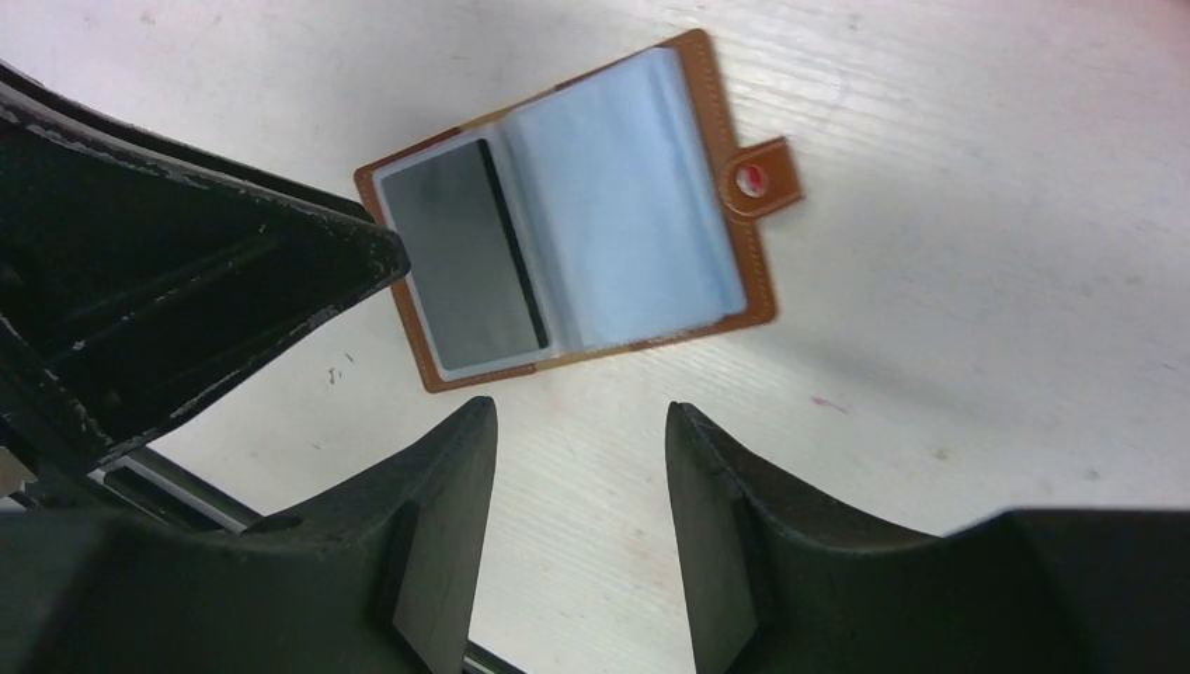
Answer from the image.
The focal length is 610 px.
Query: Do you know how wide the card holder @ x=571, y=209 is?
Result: 0.100 metres, roughly.
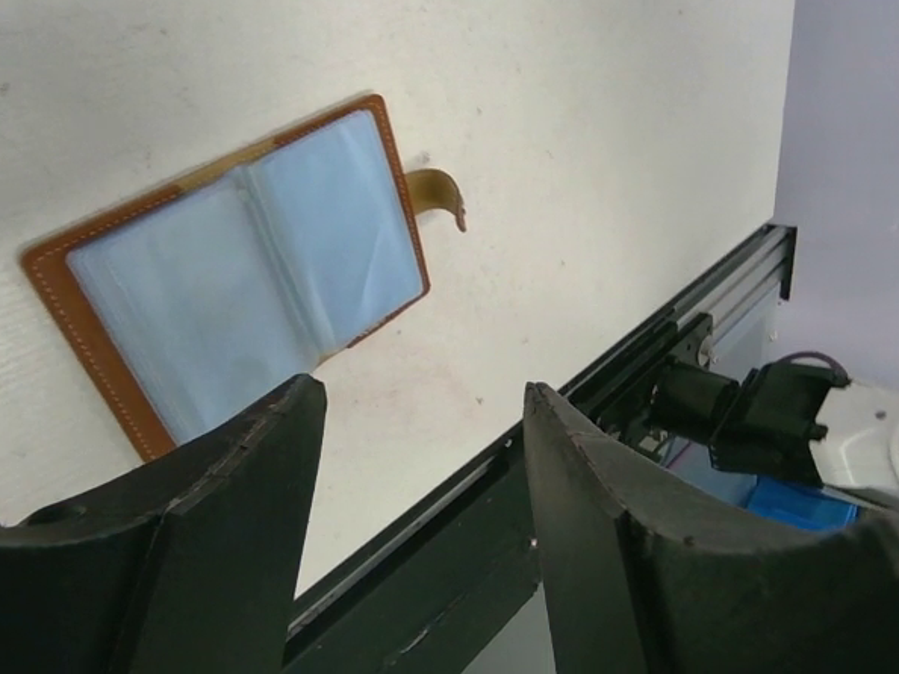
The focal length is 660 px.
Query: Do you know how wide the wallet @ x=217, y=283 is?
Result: 0.098 metres, roughly.
